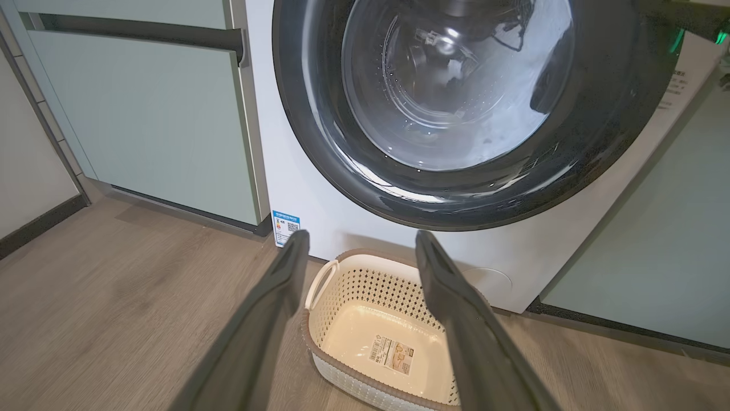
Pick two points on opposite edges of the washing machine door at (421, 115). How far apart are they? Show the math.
Physical size ≈ 44.5 cm
Opposite edges: (287, 115), (651, 115)
Apparent size = 651 - 287 = 364 px
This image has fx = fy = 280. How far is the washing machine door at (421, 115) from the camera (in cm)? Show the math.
Distance from the camera = focal length · physical size / apparent size = 280 · 44.5 / 364 = 34.2 cm
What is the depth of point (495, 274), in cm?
55.0
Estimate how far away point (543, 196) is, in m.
0.388
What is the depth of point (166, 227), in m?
0.758
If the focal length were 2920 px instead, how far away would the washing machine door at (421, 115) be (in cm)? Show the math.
Distance from the camera = focal length · physical size / apparent size = 2920 · 44.5 / 364 = 357.0 cm
